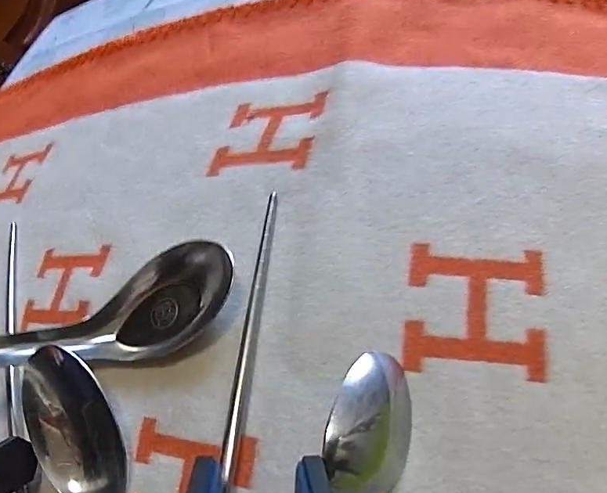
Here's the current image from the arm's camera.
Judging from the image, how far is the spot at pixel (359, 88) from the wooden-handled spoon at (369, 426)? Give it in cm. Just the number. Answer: 14.9
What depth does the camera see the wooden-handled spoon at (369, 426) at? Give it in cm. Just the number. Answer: 11.7
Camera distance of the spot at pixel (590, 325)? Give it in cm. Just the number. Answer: 13.0
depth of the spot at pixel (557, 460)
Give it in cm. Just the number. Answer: 11.3
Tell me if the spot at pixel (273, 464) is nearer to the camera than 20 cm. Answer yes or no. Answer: Yes.
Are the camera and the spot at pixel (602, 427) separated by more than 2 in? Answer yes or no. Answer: Yes.
